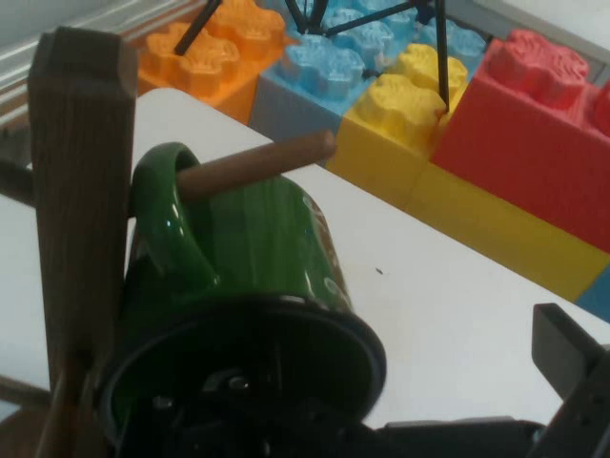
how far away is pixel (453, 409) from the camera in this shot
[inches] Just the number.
20
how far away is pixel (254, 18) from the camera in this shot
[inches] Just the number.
39
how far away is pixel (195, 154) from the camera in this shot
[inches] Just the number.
25
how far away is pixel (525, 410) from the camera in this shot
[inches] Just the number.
20
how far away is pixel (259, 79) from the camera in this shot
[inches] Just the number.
37
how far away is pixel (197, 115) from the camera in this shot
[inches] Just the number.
26
